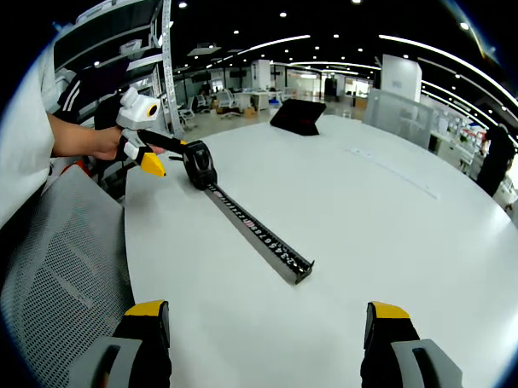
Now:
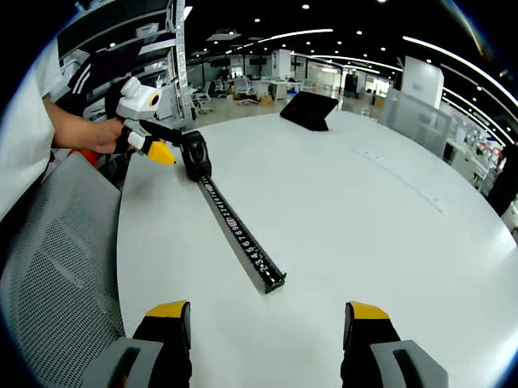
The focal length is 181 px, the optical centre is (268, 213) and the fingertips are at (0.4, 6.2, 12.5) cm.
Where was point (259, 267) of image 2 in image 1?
[286, 260]
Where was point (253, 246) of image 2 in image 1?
[275, 242]
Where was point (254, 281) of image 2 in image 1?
[282, 274]
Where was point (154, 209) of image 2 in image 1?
[162, 217]
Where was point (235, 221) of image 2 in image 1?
[252, 222]
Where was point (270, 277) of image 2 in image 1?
[298, 268]
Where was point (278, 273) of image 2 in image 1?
[306, 262]
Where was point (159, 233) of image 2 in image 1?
[172, 240]
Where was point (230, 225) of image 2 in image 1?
[249, 226]
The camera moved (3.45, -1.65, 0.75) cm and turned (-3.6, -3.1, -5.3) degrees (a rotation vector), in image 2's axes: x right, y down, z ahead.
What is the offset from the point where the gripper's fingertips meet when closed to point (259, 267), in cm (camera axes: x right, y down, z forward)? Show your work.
Match in image 1: (286, 260)
Lens distortion: small
With the camera's turn undone = (286, 260) rotated by (3.6, 3.1, 5.3) degrees = (292, 250)
Disparity in x = 292 - 259 = 33 px
Pixels from centre = 292 - 268 = 24 px
Depth = (focal length * move right - pixels from centre * move ahead) / disparity = (181 * 3.45 - 24 * 0.75) / 33 = (624.45 - 18) / 33 = 606.45 / 33 = 18.4 cm
Right of the camera ≈ -0.9 cm
Down from the camera ≈ 5.7 cm
Offset = (right, down, depth) - fingertips = (-0.9, 5.7, 18.4) - (0.4, 6.2, 12.5) = (-1.3, -0.5, 5.9) cm
Would the fingertips close on that exact spot? no
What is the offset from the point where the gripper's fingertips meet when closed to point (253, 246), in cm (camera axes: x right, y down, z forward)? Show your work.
Match in image 1: (275, 242)
Lens distortion: small
With the camera's turn undone = (275, 242) rotated by (3.6, 3.1, 5.3) degrees = (283, 231)
Disparity in x = 283 - 253 = 30 px
Pixels from centre = 283 - 268 = 15 px
Depth = (focal length * move right - pixels from centre * move ahead) / disparity = (181 * 3.45 - 15 * 0.75) / 30 = (624.45 - 11.25) / 30 = 613.2 / 30 = 20.4 cm
Right of the camera = (x - centre x) * depth / focal length = (253 - 268) * 20.4 / 181 = -1.7 cm
Down from the camera = (y - centre y) * depth / focal length = (246 - 213) * 20.4 / 181 = 3.7 cm
Offset = (right, down, depth) - fingertips = (-1.7, 3.7, 20.4) - (0.4, 6.2, 12.5) = (-2.1, -2.5, 7.9) cm
Would the fingertips close on that exact spot? no
